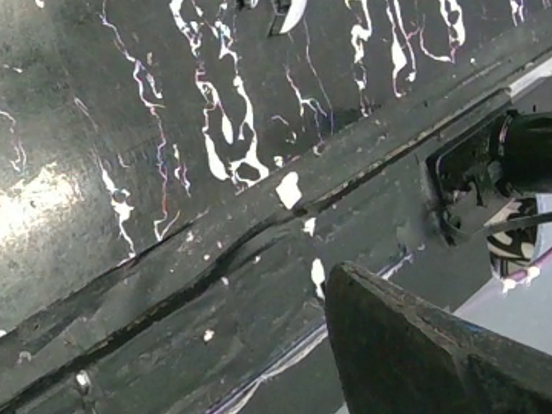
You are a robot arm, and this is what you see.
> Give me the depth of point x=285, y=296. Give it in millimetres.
400 millimetres
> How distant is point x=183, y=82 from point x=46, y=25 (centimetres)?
8.0 centimetres
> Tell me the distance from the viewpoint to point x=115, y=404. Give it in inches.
12.4 inches
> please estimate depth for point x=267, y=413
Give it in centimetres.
38.5 centimetres
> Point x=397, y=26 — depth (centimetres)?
46.8 centimetres
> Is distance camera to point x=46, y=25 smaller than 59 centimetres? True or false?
true
